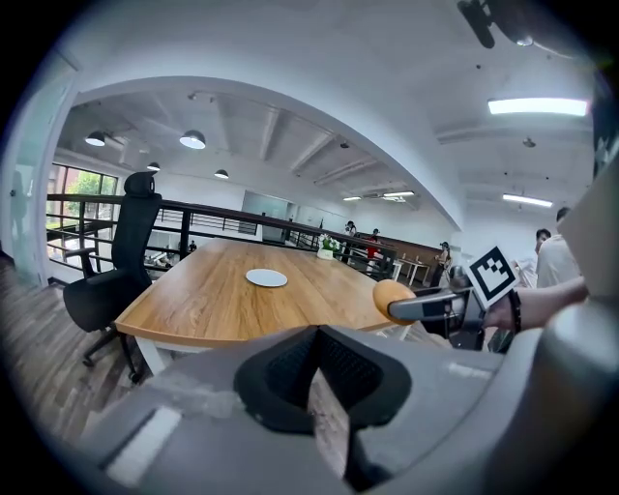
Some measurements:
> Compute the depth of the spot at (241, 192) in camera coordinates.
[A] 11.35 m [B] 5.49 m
[B]
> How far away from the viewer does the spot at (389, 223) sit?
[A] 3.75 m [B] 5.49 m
[B]
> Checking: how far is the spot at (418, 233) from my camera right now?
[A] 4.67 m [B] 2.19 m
[A]
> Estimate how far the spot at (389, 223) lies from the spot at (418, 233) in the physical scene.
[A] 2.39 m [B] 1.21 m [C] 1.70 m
[B]
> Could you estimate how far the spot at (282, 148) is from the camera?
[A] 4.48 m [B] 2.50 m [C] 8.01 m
[A]
